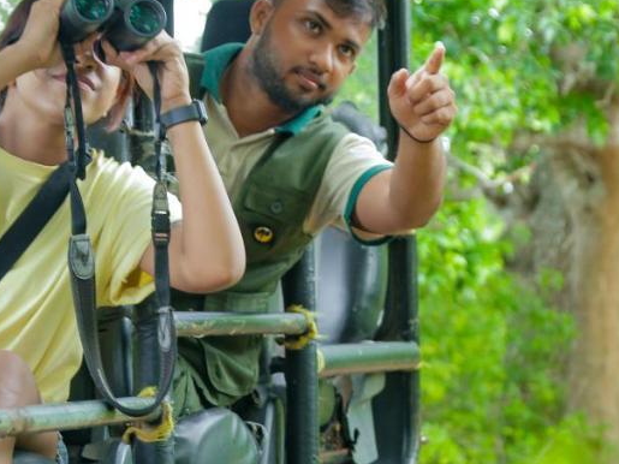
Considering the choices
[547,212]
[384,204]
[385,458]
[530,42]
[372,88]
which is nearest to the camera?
[384,204]

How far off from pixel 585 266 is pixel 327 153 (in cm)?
789

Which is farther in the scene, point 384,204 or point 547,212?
point 547,212

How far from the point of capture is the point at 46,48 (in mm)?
2772

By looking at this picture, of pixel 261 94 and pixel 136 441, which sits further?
pixel 261 94

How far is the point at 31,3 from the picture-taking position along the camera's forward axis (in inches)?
125

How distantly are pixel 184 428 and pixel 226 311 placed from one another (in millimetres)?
480

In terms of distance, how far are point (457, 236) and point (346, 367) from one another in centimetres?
598

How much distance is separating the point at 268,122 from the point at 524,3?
579 cm

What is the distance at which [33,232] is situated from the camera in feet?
10.2

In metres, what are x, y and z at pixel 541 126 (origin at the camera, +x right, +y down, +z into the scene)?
(1.32, -0.60, 10.94)

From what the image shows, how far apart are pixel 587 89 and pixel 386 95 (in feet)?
19.8

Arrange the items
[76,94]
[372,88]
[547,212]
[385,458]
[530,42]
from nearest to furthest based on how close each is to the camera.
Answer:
[76,94], [385,458], [372,88], [530,42], [547,212]

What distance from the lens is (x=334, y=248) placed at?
4.55 m

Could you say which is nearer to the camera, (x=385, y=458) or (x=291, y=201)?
(x=291, y=201)

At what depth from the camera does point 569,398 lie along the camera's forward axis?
11498 millimetres

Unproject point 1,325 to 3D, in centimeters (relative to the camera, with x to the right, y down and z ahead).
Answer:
(-48, 15, 303)

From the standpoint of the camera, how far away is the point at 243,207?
387 cm

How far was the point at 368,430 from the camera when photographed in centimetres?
459

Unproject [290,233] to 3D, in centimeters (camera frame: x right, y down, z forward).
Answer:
(-4, 0, 388)

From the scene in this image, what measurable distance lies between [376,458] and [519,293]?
7.08 metres

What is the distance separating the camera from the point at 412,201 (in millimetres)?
3774

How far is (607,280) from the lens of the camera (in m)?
11.7
